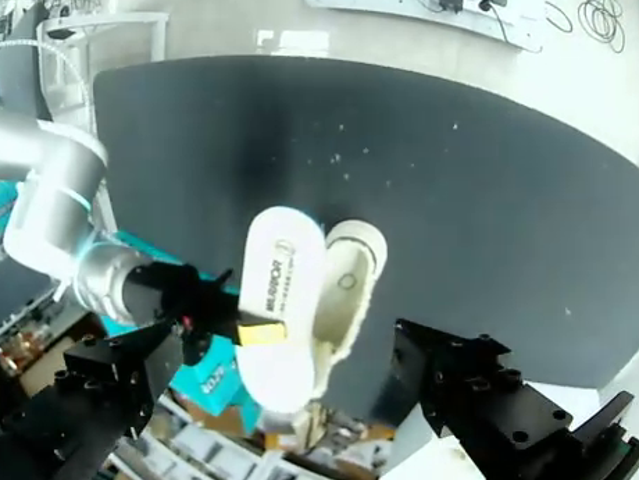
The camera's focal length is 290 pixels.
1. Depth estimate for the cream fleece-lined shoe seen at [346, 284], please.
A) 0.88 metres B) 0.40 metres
B
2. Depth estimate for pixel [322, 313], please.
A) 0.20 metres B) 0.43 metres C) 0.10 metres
B
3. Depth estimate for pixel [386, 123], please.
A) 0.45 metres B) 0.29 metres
B
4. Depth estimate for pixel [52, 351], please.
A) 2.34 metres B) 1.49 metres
A
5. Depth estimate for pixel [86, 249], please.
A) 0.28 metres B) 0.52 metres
A
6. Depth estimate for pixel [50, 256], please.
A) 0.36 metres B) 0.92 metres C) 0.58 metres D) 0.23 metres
D
